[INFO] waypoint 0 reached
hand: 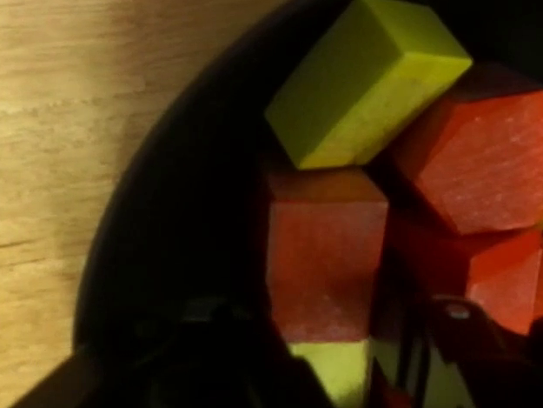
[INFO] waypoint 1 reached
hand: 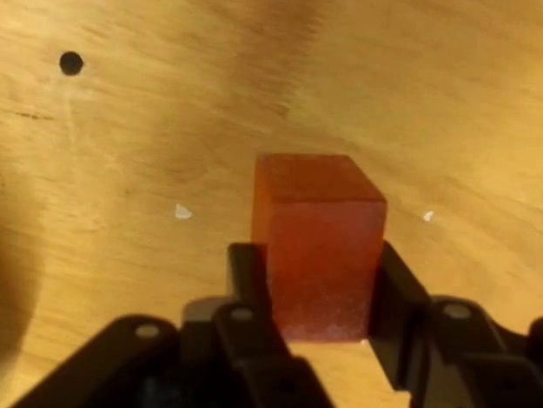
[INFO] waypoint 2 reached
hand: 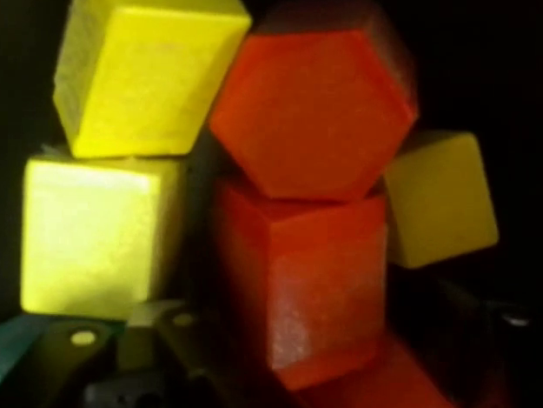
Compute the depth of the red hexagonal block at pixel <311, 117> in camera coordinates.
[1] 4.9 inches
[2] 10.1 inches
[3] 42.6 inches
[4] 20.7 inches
1
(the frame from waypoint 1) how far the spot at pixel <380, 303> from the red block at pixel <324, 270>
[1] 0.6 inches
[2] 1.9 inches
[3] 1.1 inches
1
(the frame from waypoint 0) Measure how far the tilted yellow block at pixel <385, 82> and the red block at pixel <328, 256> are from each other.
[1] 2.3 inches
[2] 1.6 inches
2
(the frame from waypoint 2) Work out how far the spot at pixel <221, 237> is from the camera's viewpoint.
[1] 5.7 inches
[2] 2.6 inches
1
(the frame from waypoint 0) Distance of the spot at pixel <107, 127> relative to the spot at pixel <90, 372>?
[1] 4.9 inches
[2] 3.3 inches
2
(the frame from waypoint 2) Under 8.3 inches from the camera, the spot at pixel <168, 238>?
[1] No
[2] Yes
2
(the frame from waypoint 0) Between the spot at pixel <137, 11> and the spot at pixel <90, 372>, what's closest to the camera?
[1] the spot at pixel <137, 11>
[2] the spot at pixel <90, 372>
2
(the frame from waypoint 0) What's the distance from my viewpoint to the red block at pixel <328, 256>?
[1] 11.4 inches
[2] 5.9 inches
2
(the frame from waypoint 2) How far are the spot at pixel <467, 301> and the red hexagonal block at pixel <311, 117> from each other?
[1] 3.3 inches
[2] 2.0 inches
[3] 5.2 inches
2
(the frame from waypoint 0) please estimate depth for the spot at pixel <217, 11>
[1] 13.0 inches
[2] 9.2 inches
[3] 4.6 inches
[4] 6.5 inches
4
